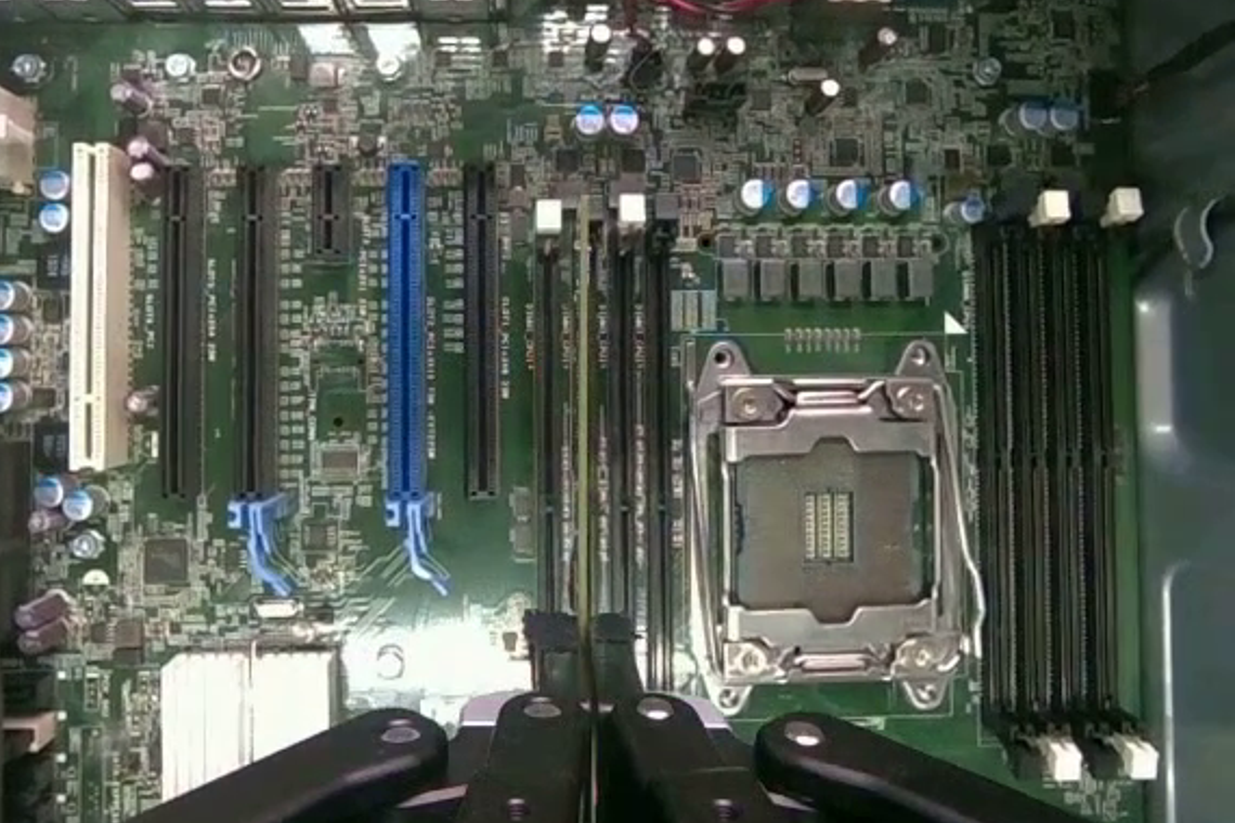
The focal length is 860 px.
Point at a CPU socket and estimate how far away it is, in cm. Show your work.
Position in the image: (833, 568)
Opposite edges: (833, 378), (836, 679)
Size in pixels = √((836 - 833)² + (679 - 378)²) = 301 px
Physical size ≈ 8.5 cm
Distance from the camera = focal length · physical size / size in pixels = 860 · 8.5 / 301 = 24.3 cm
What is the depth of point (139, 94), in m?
0.238
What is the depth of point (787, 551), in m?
0.241
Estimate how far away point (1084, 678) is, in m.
0.242
